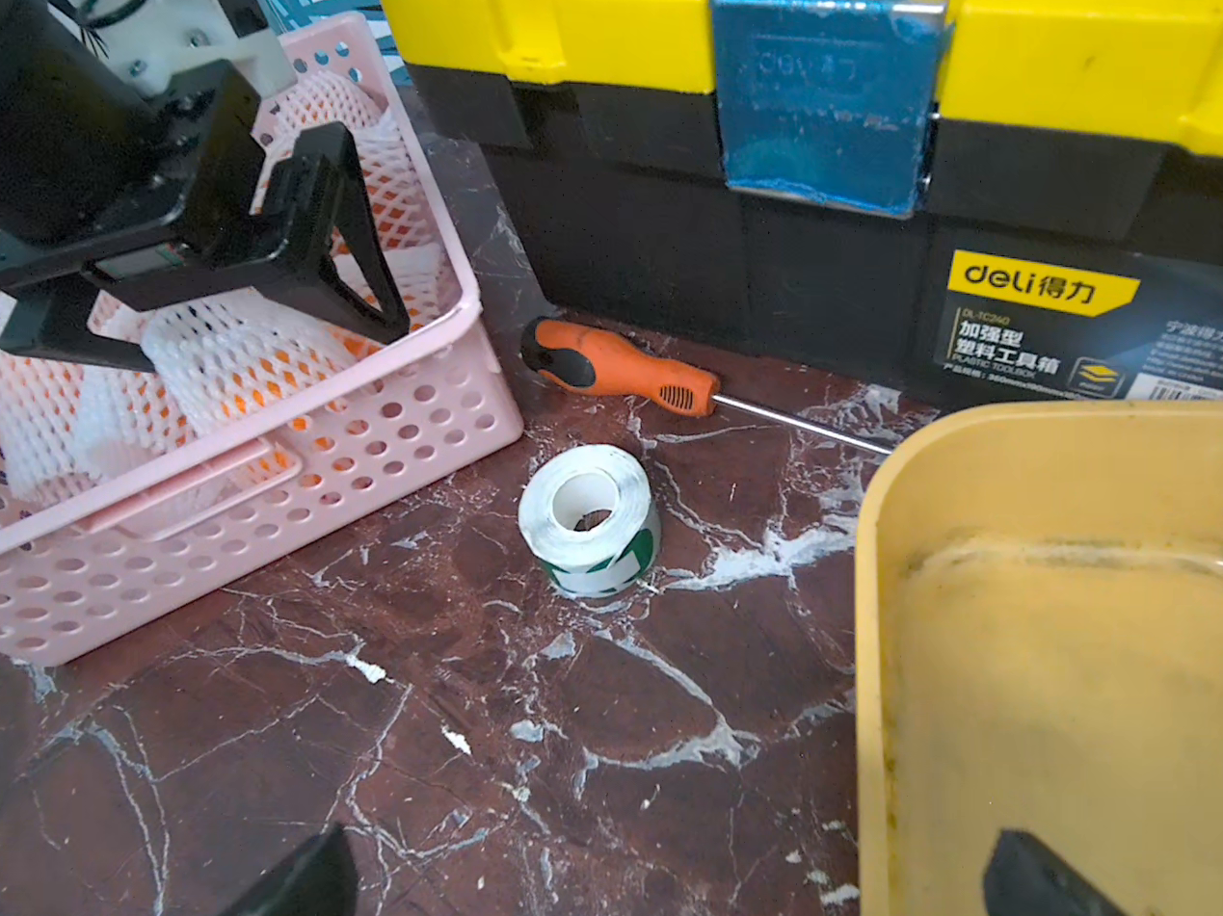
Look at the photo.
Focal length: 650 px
The width across the tape roll works out to 50 mm.
